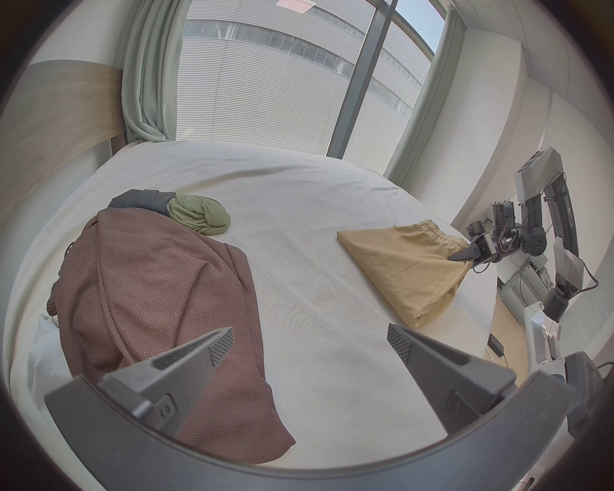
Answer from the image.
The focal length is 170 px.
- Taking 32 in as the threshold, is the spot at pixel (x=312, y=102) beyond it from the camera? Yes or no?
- yes
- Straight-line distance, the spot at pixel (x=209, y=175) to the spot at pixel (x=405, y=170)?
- 80.0 in
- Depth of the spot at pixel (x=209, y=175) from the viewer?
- 17.7 in
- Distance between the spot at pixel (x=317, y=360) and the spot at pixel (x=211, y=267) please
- 7.1 in
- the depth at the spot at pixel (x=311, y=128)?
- 48.2 in
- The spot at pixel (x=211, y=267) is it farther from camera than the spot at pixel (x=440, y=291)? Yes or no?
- no
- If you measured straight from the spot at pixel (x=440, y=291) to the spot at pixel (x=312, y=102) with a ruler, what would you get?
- 58.7 in
